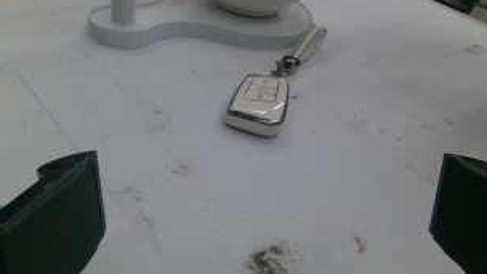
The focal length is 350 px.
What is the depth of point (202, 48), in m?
0.318
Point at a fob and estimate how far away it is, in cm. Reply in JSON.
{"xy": [257, 109], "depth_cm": 23.5}
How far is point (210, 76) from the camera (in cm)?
28.6
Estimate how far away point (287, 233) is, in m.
0.182
